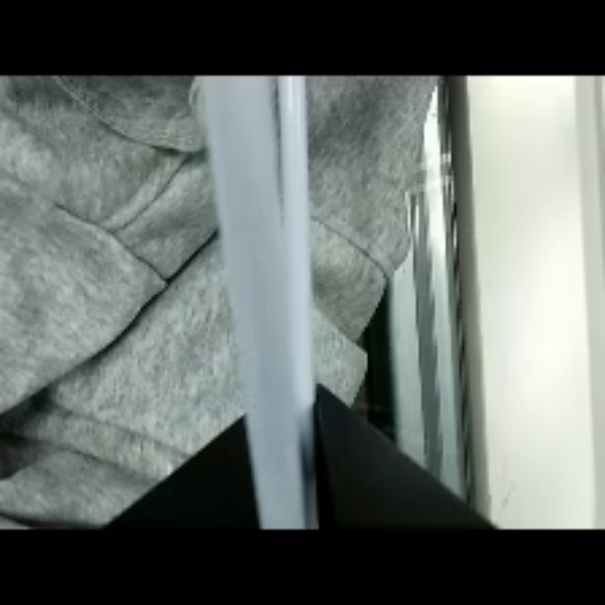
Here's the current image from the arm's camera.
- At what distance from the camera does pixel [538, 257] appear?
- I'd say 30.3 centimeters.
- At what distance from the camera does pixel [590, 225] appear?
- I'd say 30.9 centimeters.
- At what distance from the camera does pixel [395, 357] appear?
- I'd say 28.6 centimeters.
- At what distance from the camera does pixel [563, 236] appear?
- I'd say 30.6 centimeters.
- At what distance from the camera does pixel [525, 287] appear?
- I'd say 30.3 centimeters.
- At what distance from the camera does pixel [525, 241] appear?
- I'd say 30.1 centimeters.
